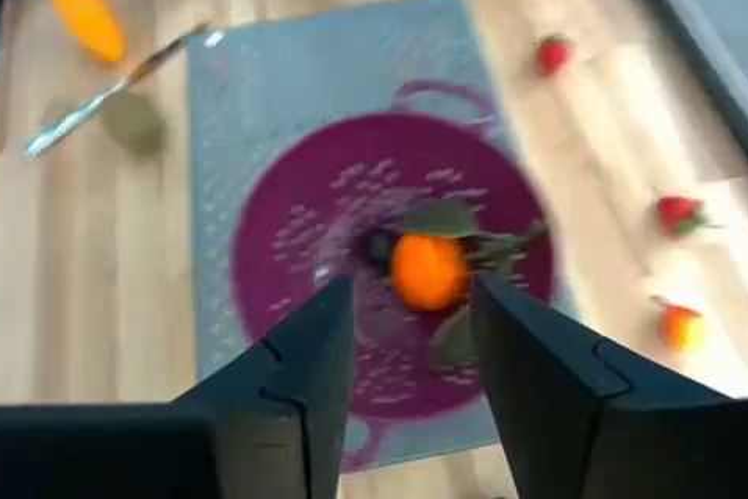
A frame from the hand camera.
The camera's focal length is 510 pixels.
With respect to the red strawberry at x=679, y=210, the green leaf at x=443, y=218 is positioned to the left in the frame.
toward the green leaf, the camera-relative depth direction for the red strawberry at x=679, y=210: closer
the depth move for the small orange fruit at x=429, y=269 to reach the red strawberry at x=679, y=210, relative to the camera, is farther
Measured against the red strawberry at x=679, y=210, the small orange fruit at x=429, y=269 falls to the left in the image.
